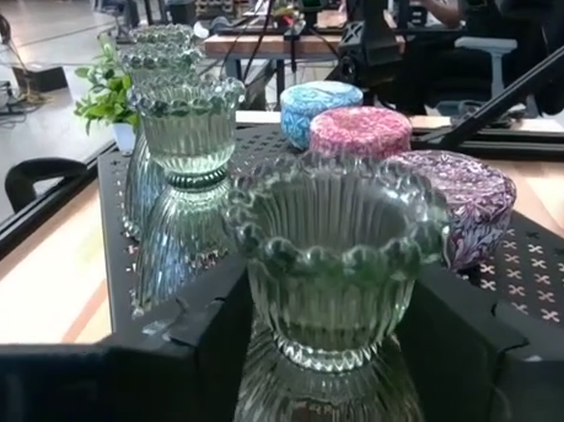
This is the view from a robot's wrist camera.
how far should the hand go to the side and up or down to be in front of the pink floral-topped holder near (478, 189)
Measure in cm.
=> right 7.7 cm and up 0.1 cm
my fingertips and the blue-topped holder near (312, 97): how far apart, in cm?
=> 20.7 cm
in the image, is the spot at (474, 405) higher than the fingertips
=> no
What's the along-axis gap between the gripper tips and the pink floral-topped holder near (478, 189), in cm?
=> 7.6 cm
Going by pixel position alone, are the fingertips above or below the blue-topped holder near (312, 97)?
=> below
